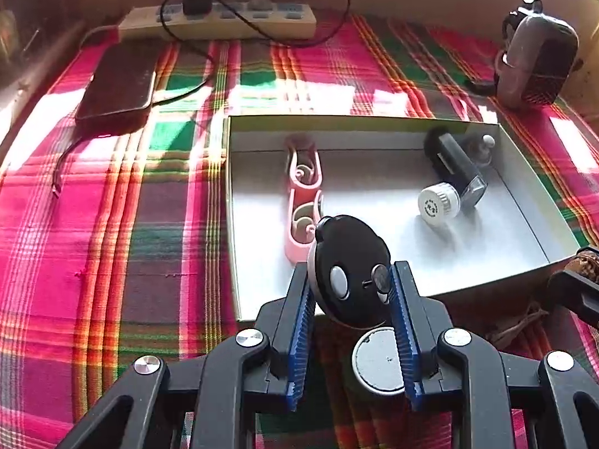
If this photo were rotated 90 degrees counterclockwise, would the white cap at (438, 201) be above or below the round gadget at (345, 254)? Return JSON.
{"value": "above"}
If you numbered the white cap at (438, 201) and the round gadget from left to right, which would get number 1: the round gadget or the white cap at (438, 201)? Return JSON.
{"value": "the round gadget"}
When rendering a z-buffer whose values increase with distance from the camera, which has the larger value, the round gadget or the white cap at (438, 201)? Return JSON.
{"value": "the white cap"}
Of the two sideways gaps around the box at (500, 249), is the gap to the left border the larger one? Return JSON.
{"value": "yes"}
